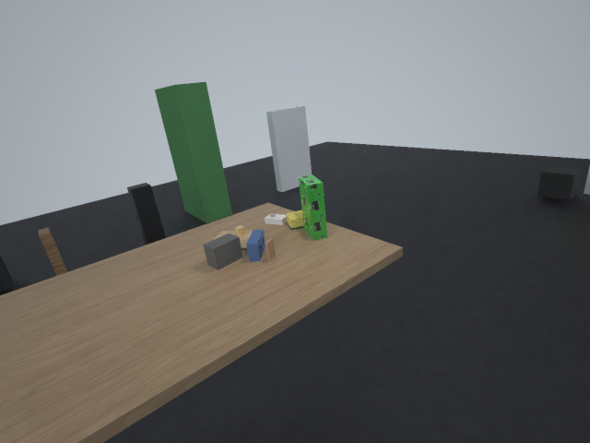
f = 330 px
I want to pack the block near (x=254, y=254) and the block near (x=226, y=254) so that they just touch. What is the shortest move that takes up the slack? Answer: Approx. 24 millimetres.
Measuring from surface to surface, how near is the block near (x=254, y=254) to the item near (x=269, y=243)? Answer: Approx. 21 millimetres.
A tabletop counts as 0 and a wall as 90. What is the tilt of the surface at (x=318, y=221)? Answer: Approx. 90 degrees.
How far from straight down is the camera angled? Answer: Approx. 68 degrees.
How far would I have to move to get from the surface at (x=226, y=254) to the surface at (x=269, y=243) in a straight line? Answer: Approx. 122 millimetres.
